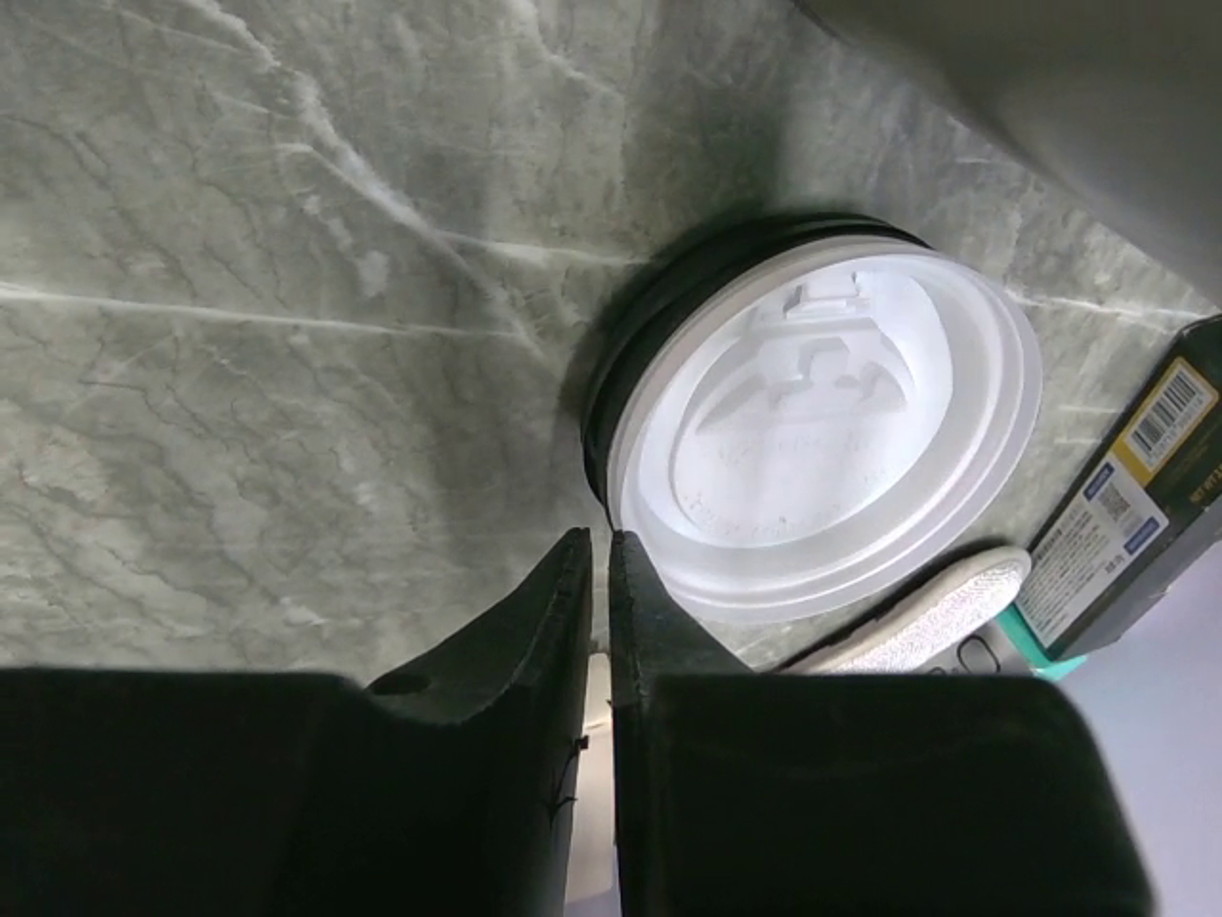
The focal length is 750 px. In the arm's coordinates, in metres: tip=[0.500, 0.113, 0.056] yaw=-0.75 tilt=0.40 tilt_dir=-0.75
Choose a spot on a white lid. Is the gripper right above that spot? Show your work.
White lid: pixel (829, 421)
Where the gripper would land: (537, 414)
Error right in the picture ≈ 0.069 m
Error up in the picture ≈ -0.011 m
Picture right, in the arm's axes = (cos(yaw), sin(yaw)) = (cos(-0.75), sin(-0.75)) = (0.732, -0.682)
Picture up, in the arm's axes = (-sin(yaw), cos(yaw)) = (0.682, 0.732)
Move = error right · picture right + error up · picture up = 0.069 · (0.732, -0.682) + (-0.011) · (0.682, 0.732) = (0.043, -0.055) m
Goal = tip + move = (0.500, 0.113) + (0.043, -0.055) = (0.543, 0.058) m
Distance to move = √(0.043² + (-0.055)²) = 0.070 m
Lined up (within 0.02 m)? 0.070 ≥ 0.02, so no
